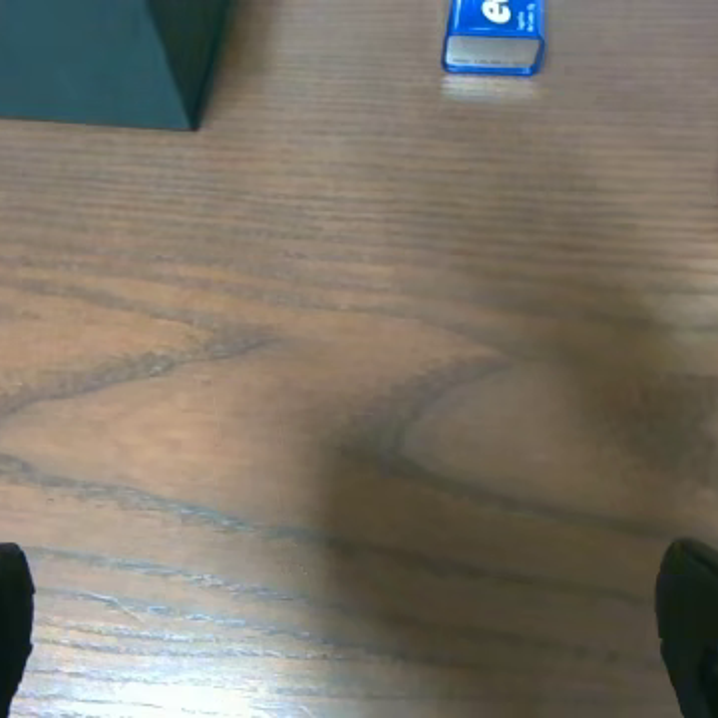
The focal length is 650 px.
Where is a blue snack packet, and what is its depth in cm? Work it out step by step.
Position in the image: (493, 42)
Opposite edges: (445, 37), (543, 37)
Size in pixels = 543 - 445 = 98 px
Actual size: about 3.7 cm
Distance from the camera = focal length * actual size / size in pixels = 650 * 3.7 / 98 = 24.5 cm
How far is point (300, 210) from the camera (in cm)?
24.5
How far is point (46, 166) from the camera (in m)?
0.26
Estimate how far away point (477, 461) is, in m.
0.21
